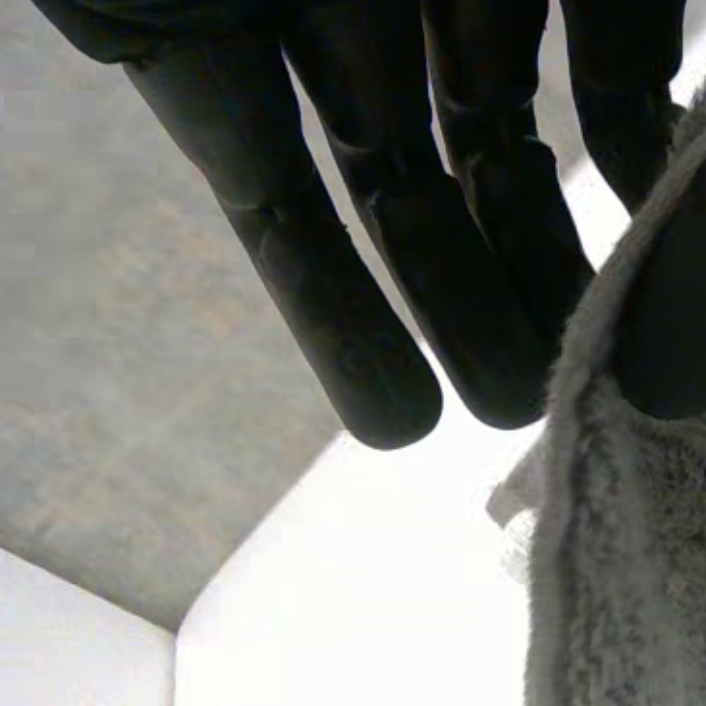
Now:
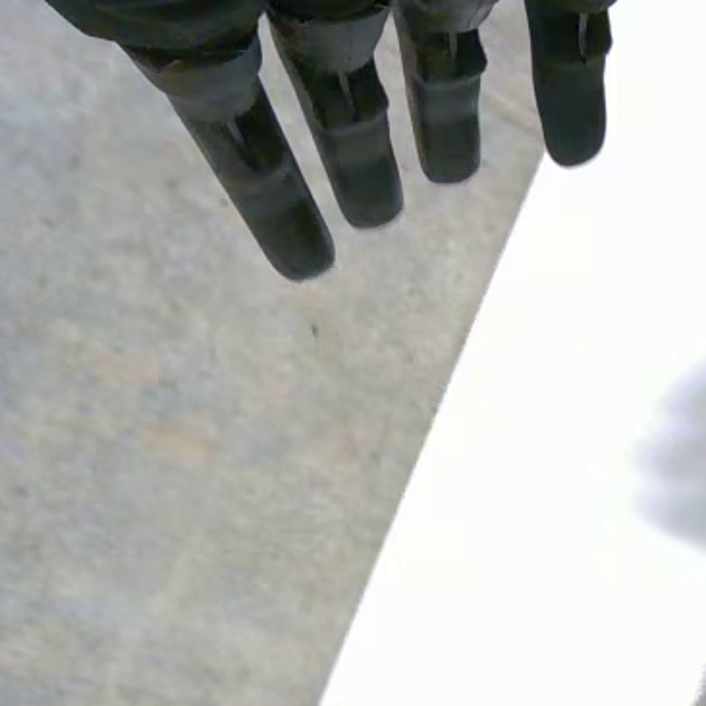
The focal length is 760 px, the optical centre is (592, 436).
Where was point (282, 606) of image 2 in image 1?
[245, 458]
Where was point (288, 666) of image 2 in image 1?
[233, 503]
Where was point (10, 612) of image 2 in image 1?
[51, 394]
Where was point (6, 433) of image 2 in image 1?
[97, 266]
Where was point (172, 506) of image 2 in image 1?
[193, 359]
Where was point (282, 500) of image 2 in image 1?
[273, 382]
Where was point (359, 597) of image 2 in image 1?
[303, 471]
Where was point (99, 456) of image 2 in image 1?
[155, 305]
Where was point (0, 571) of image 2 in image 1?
[55, 363]
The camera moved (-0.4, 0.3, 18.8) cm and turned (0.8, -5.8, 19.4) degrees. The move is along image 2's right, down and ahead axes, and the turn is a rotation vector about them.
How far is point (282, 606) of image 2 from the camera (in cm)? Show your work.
Match in image 1: (245, 458)
Lens distortion: small
Without the rotation = (245, 458) rotated by (-0.8, 5.8, -19.4) degrees = (360, 565)
Shift in x = 360 − 282 = 78 px
Pixels from centre = 360 − 592 = -232 px
Depth = (focal length × move right − pixels from centre × move ahead) ÷ shift = (760 × (-0.4) − (-232) × 18.8) ÷ 78 = (-304 − (-4361.6)) ÷ 78 = 4057.6 ÷ 78 = 52.0 cm
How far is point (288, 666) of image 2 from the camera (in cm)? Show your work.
Match in image 1: (233, 503)
Lens distortion: small
Without the rotation = (233, 503) rotated by (-0.8, 5.8, -19.4) degrees = (363, 609)
Shift in x = 363 − 288 = 75 px
Pixels from centre = 363 − 592 = -229 px
Depth = (focal length × move right − pixels from centre × move ahead) ÷ shift = (760 × (-0.4) − (-229) × 18.8) ÷ 75 = (-304 − (-4305.2)) ÷ 75 = 4001.2 ÷ 75 = 53.3 cm
